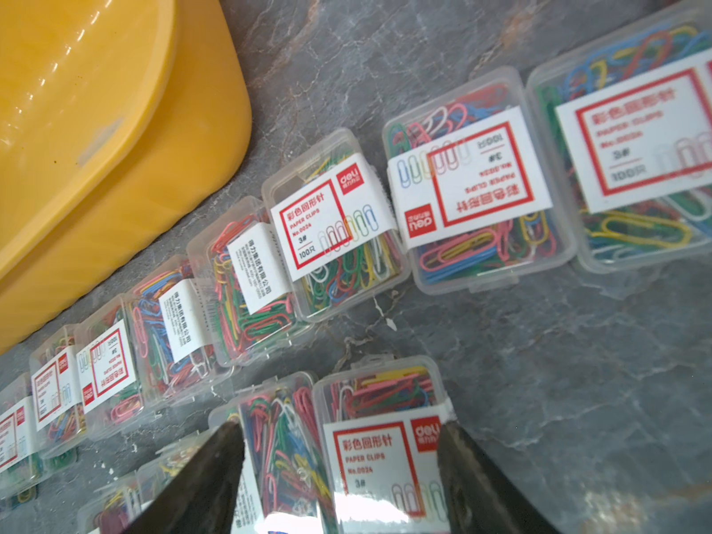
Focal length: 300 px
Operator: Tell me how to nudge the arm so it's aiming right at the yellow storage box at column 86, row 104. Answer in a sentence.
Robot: For the TCP to aim directly at the yellow storage box, the required in-plane correction is 218 mm to the left and 89 mm up.
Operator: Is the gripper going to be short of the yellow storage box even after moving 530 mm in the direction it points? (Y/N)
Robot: N.
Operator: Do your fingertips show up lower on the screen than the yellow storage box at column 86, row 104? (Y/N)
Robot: Y.
